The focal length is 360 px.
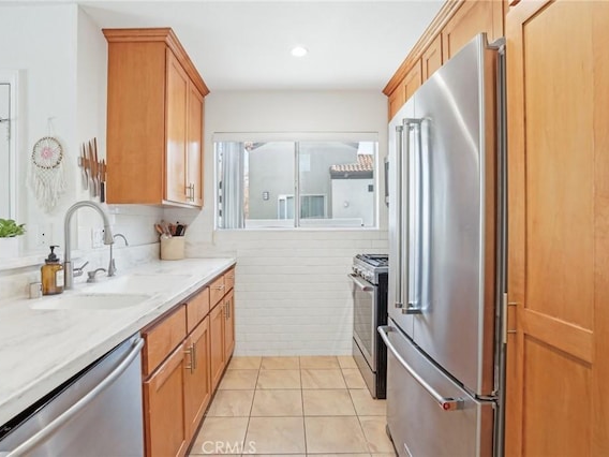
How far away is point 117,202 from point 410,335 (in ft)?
6.33

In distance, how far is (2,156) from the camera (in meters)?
1.91

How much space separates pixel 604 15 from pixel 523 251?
573 mm

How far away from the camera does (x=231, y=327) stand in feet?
10.3

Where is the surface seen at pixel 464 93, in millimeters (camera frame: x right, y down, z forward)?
(540, -455, 1221)

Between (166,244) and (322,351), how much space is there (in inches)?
69.8

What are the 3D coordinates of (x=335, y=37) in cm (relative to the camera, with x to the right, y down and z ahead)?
(20, -128, 239)

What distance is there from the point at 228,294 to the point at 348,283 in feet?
3.78

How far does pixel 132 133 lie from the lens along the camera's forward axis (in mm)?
2279

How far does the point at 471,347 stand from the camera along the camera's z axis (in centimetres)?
119

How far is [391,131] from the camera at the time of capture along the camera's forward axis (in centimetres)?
178

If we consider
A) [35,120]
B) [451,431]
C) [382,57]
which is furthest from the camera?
[382,57]

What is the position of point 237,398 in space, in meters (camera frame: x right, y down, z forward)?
(-0.49, 1.23, 2.55)

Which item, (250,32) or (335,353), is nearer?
(250,32)

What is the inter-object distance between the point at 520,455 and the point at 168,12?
2.61 meters

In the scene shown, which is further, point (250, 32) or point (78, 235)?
point (250, 32)

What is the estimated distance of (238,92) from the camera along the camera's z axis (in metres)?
3.39

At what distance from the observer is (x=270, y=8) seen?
205 centimetres

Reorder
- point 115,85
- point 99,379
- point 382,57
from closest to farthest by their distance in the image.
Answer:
point 99,379 < point 115,85 < point 382,57

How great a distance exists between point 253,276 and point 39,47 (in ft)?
7.56

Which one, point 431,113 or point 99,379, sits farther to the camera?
point 431,113

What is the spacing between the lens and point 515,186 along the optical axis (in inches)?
41.7

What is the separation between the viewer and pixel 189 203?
9.33ft
